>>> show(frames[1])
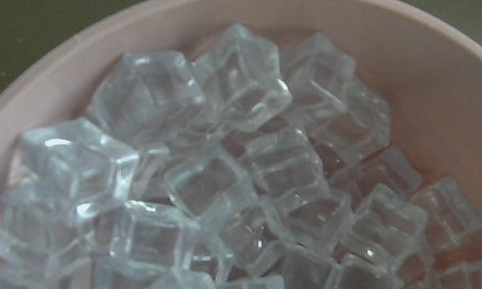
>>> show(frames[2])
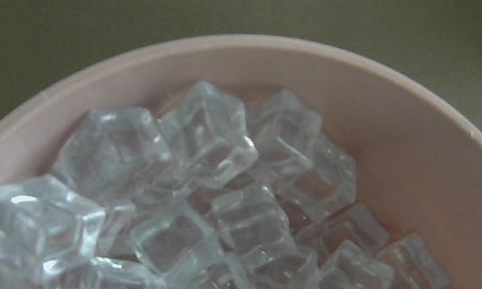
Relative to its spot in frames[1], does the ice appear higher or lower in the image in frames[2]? lower
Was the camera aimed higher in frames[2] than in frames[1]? yes
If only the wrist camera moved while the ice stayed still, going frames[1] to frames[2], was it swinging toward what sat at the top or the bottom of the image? the top
